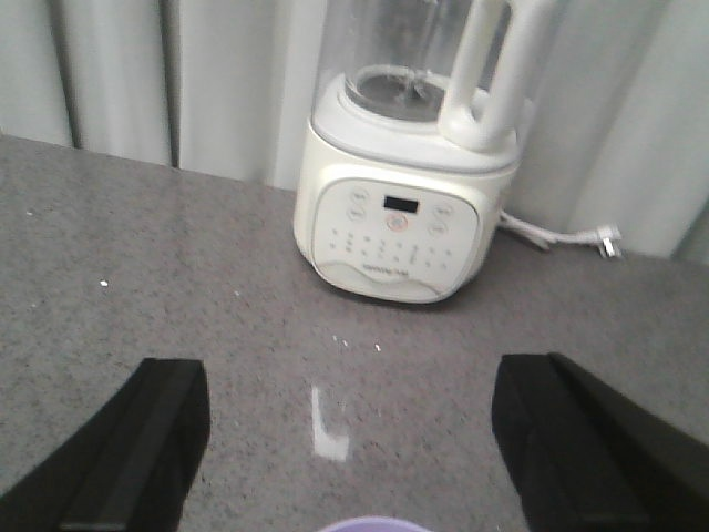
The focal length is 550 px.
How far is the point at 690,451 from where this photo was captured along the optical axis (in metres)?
0.08

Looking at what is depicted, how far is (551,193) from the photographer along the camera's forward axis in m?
0.67

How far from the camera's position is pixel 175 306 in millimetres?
526

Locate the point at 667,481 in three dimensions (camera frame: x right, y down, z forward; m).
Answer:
(0.039, 0.029, 0.070)

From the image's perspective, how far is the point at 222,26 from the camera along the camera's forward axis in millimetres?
598

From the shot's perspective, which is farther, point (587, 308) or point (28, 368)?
point (587, 308)

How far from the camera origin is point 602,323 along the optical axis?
58.6cm

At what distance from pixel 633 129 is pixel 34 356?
63.7 centimetres

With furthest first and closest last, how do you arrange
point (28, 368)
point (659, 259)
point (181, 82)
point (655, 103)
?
point (659, 259)
point (181, 82)
point (655, 103)
point (28, 368)

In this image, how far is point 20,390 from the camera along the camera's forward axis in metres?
0.44

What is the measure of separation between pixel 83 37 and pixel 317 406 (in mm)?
514

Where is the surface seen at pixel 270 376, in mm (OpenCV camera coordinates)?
(-73, 111, 477)

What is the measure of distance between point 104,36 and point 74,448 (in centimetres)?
66.1

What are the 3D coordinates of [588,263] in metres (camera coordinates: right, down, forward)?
(0.281, 0.017, 0.664)

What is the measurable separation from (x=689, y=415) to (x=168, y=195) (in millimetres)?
592

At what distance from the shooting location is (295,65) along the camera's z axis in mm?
614

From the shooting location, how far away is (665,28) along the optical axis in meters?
0.56

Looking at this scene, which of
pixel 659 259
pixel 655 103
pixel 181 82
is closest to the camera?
pixel 655 103

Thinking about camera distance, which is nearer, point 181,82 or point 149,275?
point 149,275

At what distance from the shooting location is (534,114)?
0.61m

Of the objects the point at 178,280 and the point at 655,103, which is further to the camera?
the point at 655,103

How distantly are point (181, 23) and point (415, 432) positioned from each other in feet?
1.58

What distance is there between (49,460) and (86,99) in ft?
2.34
